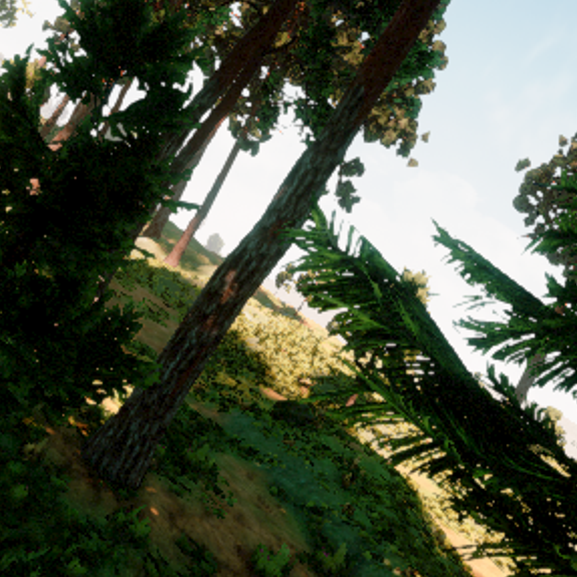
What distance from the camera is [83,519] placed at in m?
9.22

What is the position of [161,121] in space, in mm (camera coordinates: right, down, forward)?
(-1193, -1580, 5770)

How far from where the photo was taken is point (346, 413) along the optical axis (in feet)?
8.40

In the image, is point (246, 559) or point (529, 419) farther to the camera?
point (246, 559)

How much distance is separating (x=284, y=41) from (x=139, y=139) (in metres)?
35.2

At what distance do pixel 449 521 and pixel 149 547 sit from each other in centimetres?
1560

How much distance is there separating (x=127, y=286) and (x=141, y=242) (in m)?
11.4

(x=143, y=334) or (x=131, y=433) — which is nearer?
(x=131, y=433)

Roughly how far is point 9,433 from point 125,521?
211 centimetres

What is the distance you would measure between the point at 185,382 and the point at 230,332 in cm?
2087

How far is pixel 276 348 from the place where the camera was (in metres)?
30.4

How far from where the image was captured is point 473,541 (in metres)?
22.6

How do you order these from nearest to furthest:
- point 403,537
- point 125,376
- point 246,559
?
point 125,376, point 246,559, point 403,537

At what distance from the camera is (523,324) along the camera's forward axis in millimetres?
2614

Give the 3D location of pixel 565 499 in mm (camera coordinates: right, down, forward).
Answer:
(809, 600, 2080)

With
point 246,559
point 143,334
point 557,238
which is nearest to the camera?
point 557,238

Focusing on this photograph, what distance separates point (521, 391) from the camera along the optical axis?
1854 inches

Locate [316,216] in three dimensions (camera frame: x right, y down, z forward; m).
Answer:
(0.11, -0.31, 2.61)

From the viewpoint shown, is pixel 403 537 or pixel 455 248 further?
pixel 403 537

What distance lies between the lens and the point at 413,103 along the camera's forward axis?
20.1 metres

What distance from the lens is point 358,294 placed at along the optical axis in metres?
2.50

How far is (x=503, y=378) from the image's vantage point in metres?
2.56

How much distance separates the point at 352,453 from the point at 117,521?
10.5 metres
